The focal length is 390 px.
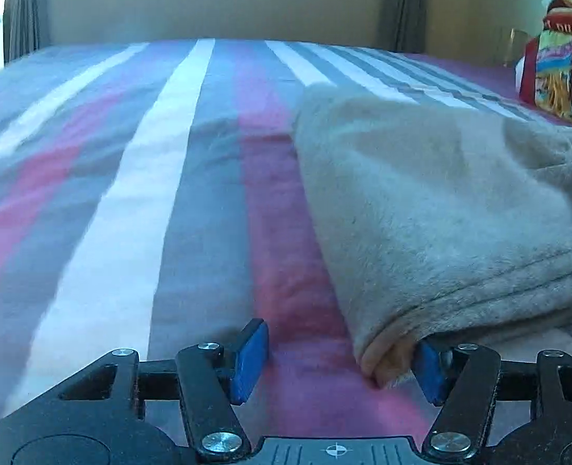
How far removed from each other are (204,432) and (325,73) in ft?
2.27

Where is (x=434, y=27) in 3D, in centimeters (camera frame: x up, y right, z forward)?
(109.0, 75.0, 172.1)

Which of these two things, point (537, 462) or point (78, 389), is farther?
point (78, 389)

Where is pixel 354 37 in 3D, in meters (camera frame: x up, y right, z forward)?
(0.991, 0.322, 1.761)

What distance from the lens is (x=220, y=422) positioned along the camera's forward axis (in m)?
0.07

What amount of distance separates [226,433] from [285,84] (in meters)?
0.55

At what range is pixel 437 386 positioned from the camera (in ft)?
0.29

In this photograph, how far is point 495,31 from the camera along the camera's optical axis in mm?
1542

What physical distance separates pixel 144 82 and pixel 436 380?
59.2 centimetres

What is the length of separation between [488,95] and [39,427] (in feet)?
2.84

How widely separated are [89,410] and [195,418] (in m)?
0.02

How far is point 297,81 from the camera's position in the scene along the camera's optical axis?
57.5 cm

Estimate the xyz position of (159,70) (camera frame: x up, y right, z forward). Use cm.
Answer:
(28.4, -23.3, 62.1)

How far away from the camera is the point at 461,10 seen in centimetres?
167.7

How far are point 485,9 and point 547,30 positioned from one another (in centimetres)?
108.8

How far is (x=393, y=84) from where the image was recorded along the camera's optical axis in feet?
2.08

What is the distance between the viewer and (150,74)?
0.59 m

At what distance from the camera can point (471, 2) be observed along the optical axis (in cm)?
165.2

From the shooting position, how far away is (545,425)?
0.170 ft
